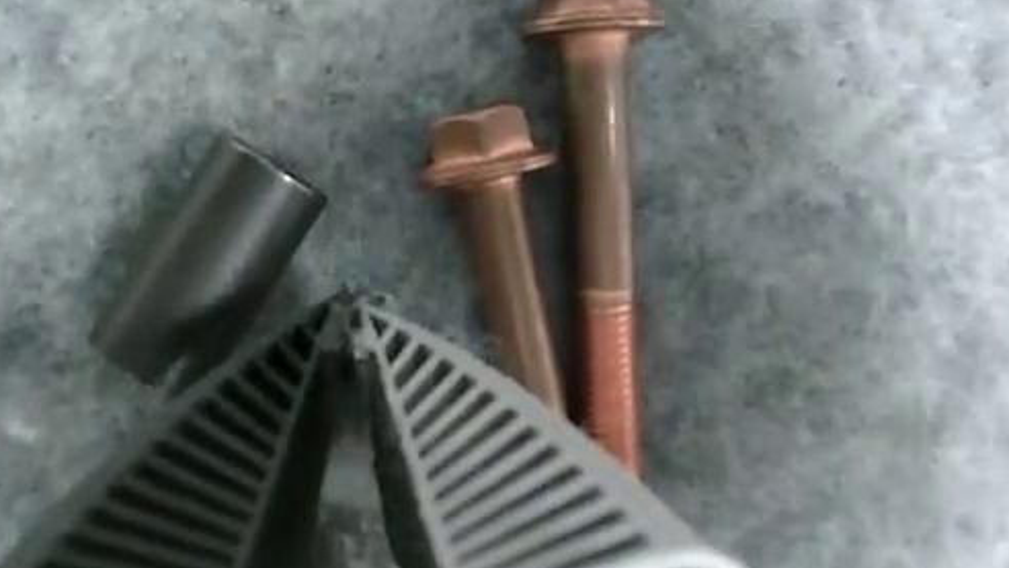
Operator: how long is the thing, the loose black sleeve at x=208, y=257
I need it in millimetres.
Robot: Around 33 mm, longest side.
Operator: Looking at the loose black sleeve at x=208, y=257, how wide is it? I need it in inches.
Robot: The loose black sleeve at x=208, y=257: about 0.7 in.
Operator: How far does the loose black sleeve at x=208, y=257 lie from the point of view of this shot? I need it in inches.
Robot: It's about 4.8 in away.
